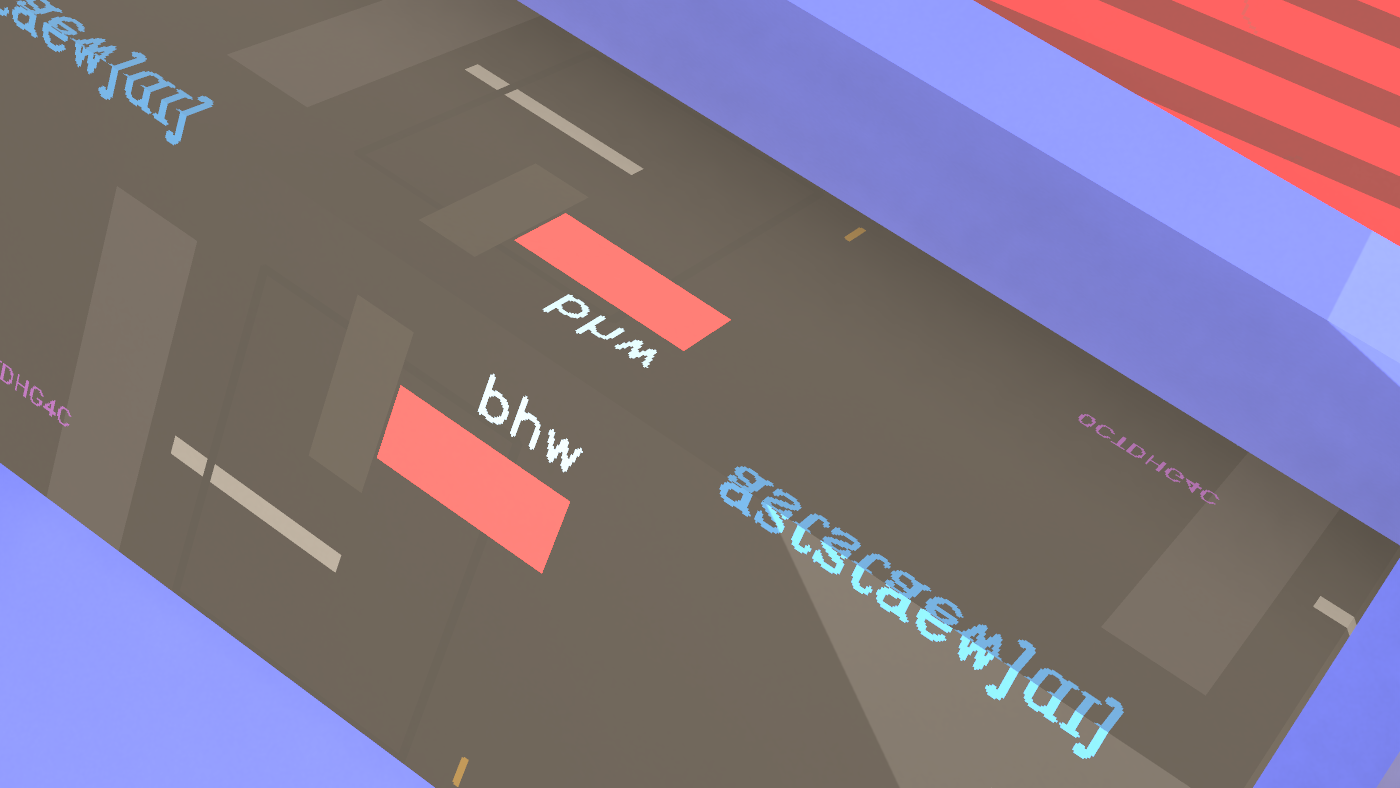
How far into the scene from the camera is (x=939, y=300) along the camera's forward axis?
318mm

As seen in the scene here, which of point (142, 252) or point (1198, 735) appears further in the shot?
point (142, 252)

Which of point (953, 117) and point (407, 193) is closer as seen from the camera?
point (407, 193)

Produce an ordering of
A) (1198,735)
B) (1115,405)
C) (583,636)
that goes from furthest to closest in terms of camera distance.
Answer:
(1115,405) → (583,636) → (1198,735)

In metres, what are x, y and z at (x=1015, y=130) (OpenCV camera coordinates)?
(0.042, -0.035, 0.307)

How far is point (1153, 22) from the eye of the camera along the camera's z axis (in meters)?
0.391

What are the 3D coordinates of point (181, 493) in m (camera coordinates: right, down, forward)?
(-0.071, 0.014, 0.316)

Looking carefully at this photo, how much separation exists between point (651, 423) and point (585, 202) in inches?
1.85

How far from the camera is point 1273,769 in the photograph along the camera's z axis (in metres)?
0.348

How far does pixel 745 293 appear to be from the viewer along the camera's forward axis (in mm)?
302

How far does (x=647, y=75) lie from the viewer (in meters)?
0.388

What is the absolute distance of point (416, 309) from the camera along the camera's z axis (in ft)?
0.927

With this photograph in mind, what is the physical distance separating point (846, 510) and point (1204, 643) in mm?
46

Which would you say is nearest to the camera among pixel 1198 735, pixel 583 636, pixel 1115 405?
pixel 1198 735

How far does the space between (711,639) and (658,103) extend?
0.306 ft

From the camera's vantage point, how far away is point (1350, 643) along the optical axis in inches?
13.88

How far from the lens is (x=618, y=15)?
1.215 ft

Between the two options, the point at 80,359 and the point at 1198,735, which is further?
the point at 80,359

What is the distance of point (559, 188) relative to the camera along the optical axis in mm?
307

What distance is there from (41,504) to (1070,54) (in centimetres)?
19.0

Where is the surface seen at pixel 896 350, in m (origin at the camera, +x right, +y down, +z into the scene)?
(0.026, -0.006, 0.303)

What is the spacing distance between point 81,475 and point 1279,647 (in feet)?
0.544
